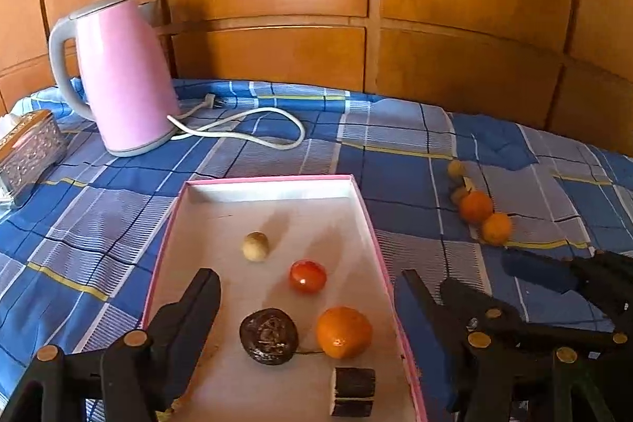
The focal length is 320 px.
> Width across the tomato, please. Measure in inches.
1.3
> Between the pink kettle and the beige ball fruit seen at 255,245, which is further from where the shot was taken?
pink kettle
> Which sits closer to the camera, the pink-rimmed white box or the dark wrinkled fruit seen at 268,334, in this frame?
dark wrinkled fruit
> What distance separates the tomato from the camera? Measure in inches.
10.0
